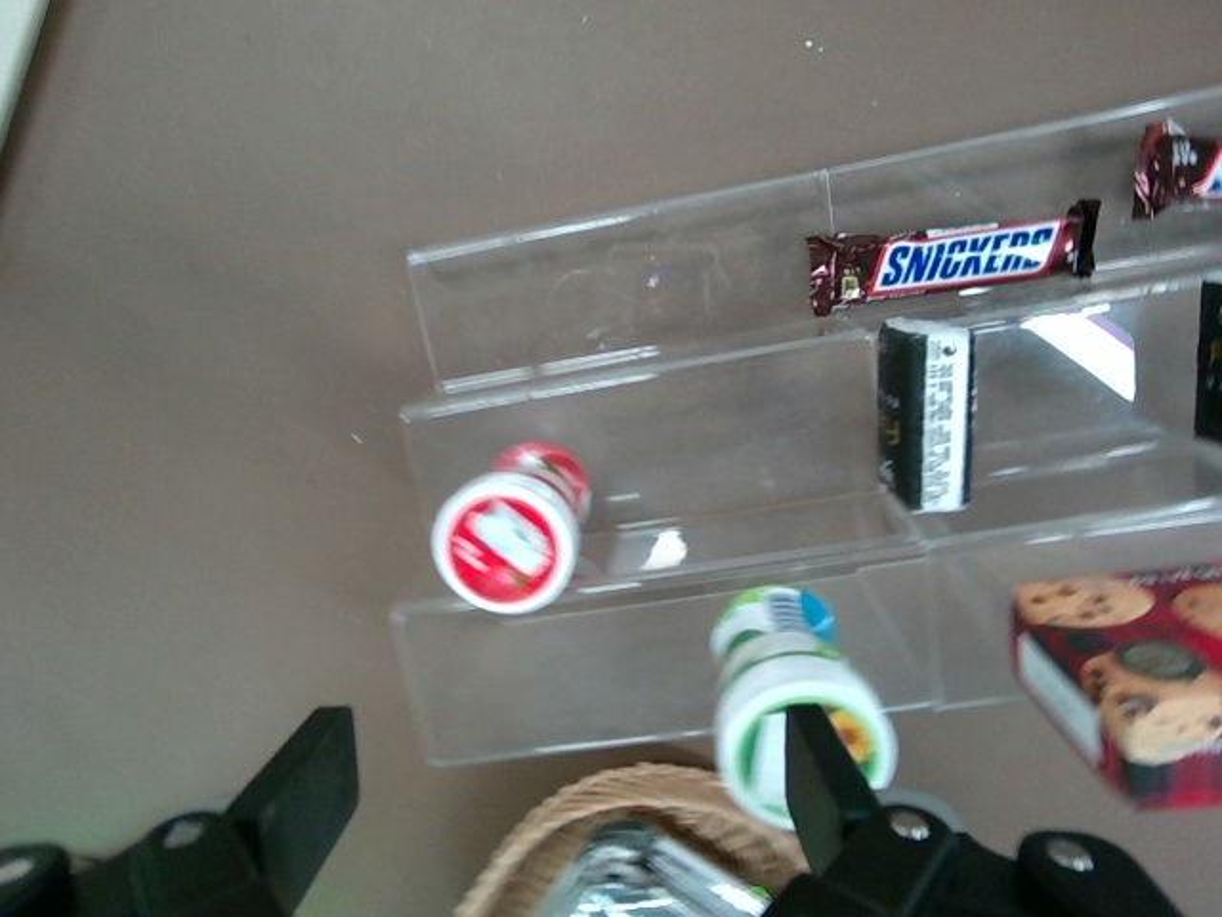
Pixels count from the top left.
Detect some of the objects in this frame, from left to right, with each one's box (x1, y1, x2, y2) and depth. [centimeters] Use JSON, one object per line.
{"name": "white red plastic bottle", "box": [432, 443, 590, 615], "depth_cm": 28.9}
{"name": "woven wicker basket", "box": [456, 764, 806, 917], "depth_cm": 45.4}
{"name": "Snickers chocolate bar", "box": [808, 201, 1100, 315], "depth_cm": 38.5}
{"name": "red cookie box", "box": [1012, 562, 1222, 808], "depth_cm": 23.9}
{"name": "Snickers chocolate bar", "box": [1132, 120, 1222, 220], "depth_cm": 36.3}

